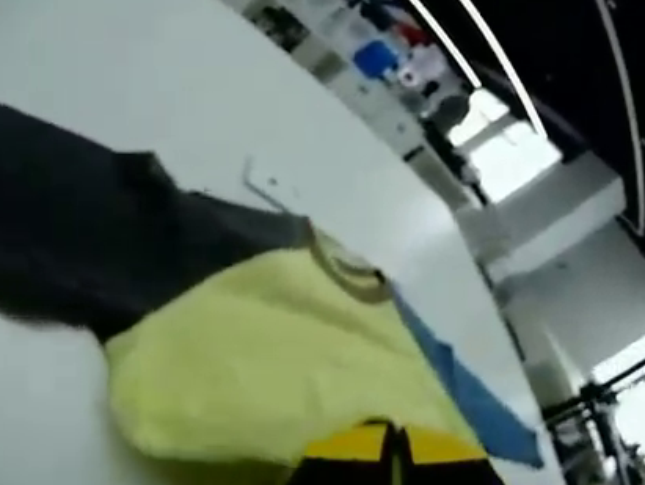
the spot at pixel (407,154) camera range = 2582 mm.
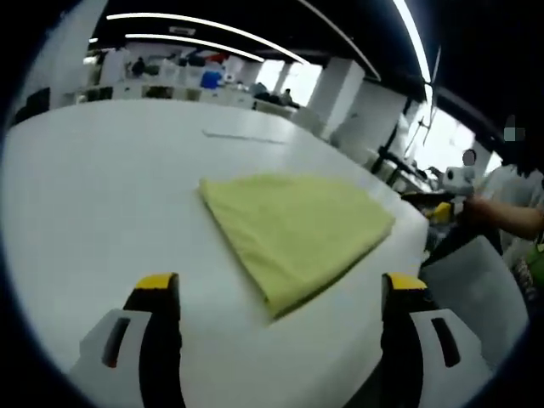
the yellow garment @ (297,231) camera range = 249 mm.
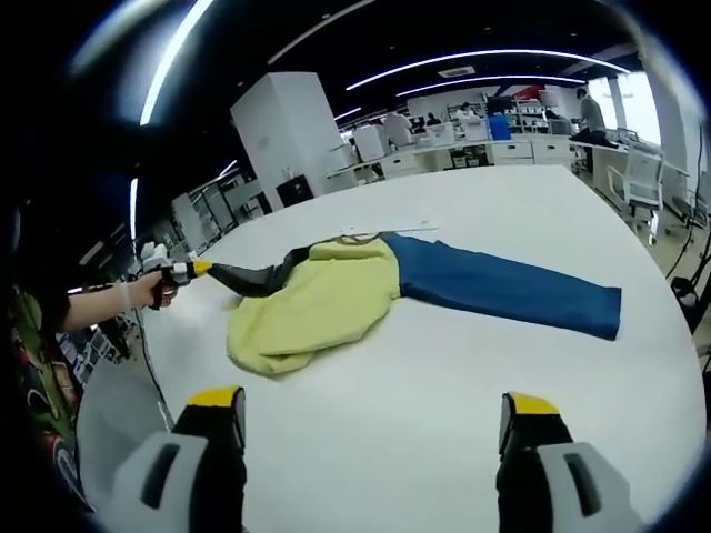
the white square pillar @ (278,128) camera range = 2421 mm.
